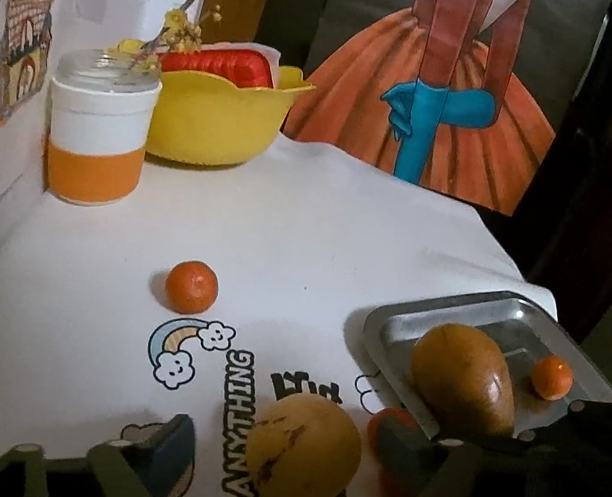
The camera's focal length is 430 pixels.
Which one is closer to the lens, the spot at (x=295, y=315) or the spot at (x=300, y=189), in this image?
spot at (x=295, y=315)
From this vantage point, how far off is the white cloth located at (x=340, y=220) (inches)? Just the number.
15.9
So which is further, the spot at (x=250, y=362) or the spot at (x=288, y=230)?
spot at (x=288, y=230)
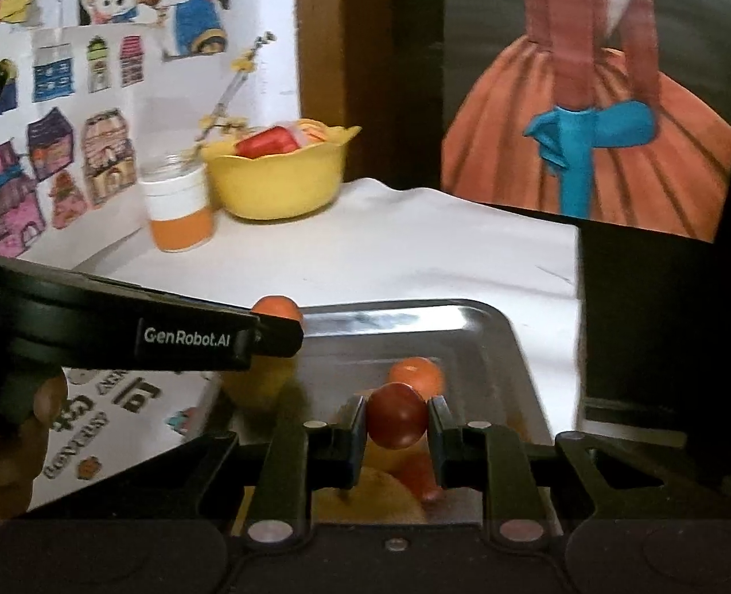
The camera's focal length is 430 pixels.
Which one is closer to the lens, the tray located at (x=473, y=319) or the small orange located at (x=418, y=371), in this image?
small orange
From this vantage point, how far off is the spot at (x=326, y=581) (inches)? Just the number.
1.8
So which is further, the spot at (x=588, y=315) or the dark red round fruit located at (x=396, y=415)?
spot at (x=588, y=315)
